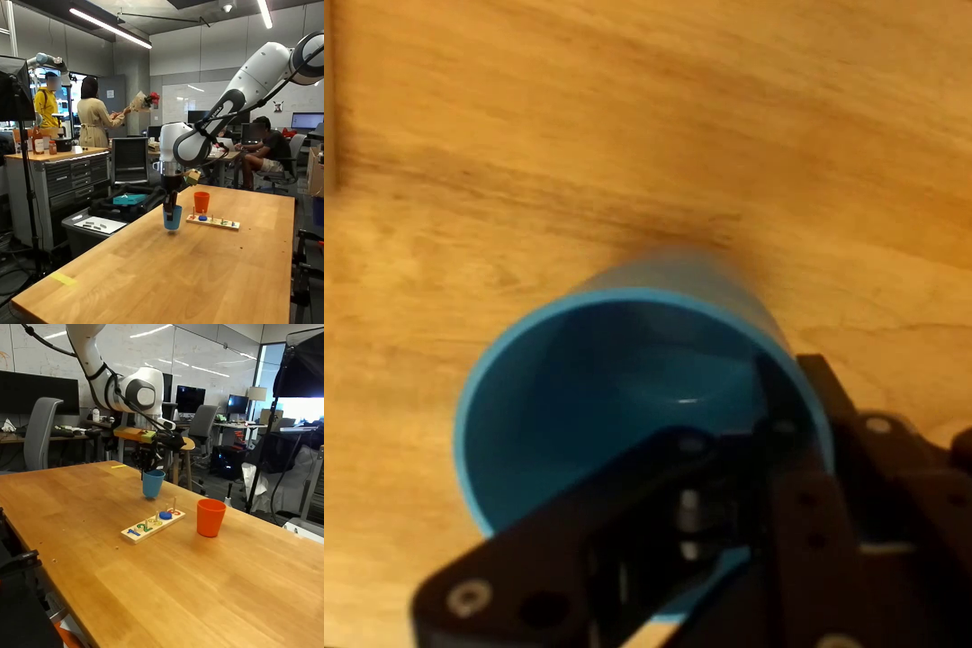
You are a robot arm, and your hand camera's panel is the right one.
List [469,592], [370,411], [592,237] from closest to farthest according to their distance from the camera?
[469,592] < [592,237] < [370,411]

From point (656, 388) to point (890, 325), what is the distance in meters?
0.085

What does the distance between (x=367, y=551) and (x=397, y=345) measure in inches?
3.69

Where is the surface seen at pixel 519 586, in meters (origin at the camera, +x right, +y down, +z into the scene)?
(-0.017, 0.034, 0.086)

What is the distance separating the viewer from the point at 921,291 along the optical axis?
0.737 ft

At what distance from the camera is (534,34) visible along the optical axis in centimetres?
20.0

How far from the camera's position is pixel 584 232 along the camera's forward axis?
0.727ft

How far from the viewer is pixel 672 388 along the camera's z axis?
22.9cm

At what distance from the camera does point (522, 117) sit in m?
0.209

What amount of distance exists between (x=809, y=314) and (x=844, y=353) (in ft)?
0.068

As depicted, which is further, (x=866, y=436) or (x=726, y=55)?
(x=726, y=55)

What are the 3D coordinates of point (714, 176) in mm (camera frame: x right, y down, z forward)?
(22, -48, 213)

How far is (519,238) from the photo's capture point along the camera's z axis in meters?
0.223

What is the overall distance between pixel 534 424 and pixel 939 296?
0.476 feet

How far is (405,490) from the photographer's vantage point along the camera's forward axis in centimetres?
26.2

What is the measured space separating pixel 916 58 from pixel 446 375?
190mm

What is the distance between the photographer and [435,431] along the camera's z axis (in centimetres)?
25.1

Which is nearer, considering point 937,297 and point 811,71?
point 811,71

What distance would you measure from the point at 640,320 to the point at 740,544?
106mm

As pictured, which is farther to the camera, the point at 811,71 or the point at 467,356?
the point at 467,356

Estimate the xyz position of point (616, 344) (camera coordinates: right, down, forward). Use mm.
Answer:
(-10, 7, 221)

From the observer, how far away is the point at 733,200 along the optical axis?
21.6cm

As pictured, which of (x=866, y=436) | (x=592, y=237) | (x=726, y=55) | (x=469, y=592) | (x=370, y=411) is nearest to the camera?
(x=469, y=592)
